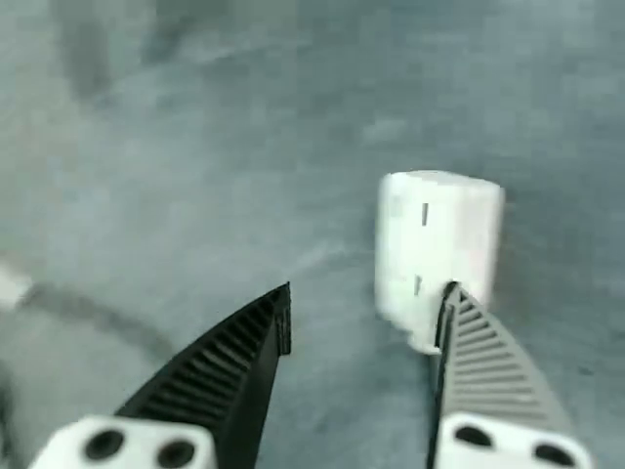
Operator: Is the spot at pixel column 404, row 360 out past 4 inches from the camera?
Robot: Yep.
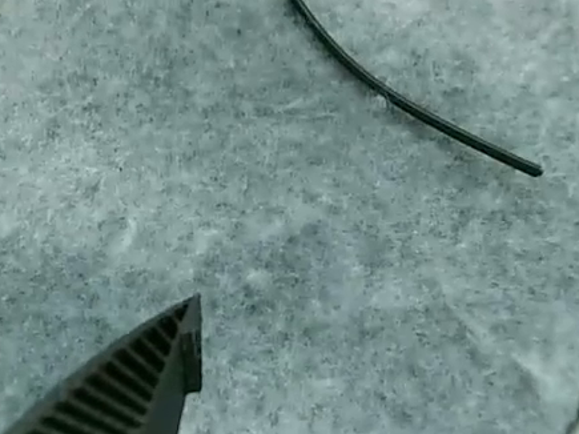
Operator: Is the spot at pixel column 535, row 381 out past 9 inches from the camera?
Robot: Nope.
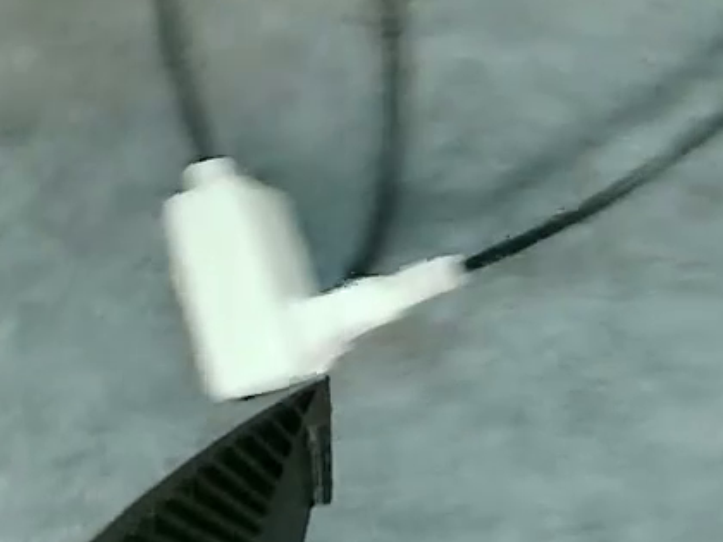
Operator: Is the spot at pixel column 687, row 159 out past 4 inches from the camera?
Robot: Yep.
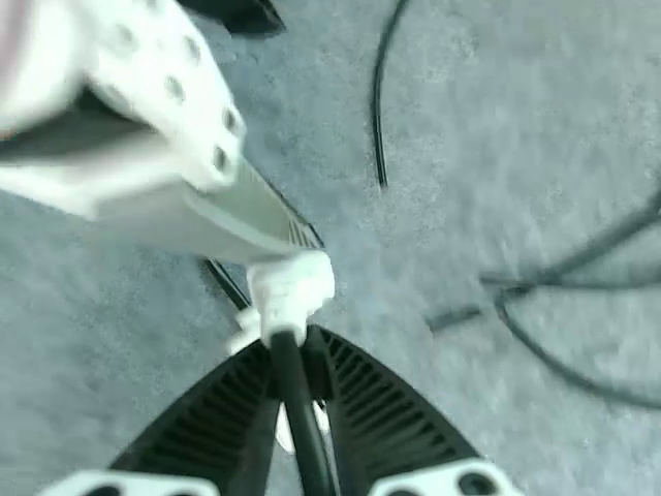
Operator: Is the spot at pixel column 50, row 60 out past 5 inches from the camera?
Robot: Nope.
